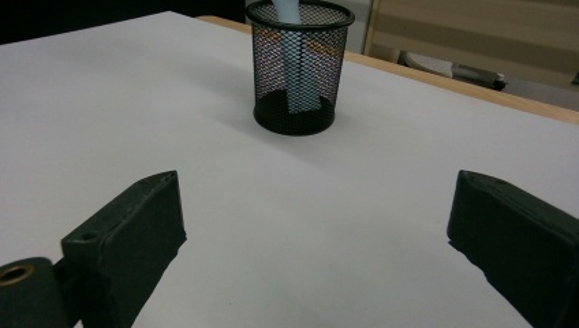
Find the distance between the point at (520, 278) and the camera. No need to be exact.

7 cm

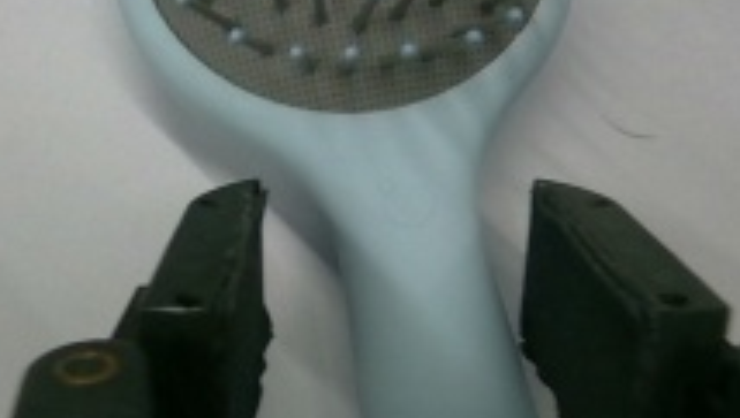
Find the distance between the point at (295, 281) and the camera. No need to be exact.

13 cm

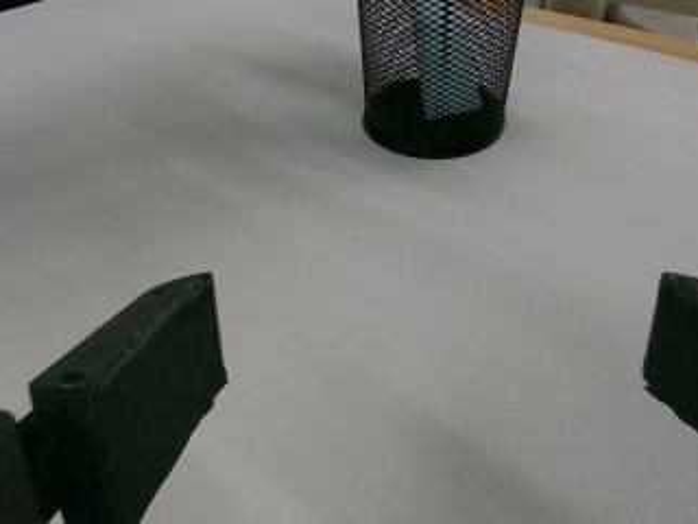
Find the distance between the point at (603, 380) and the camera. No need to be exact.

15 cm

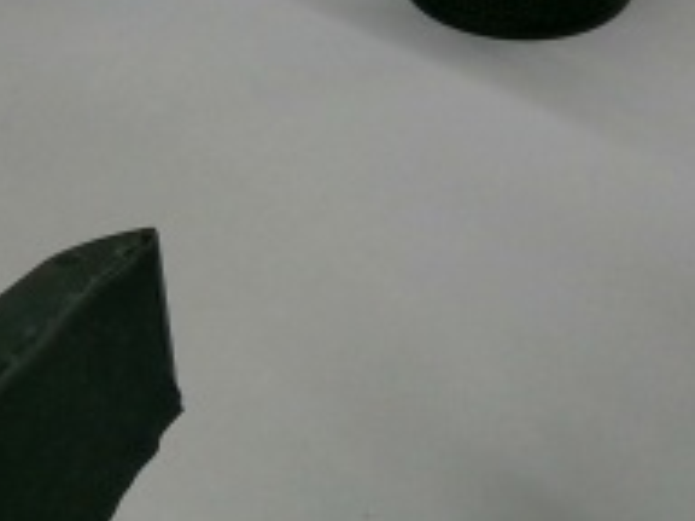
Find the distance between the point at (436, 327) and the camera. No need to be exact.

18 cm

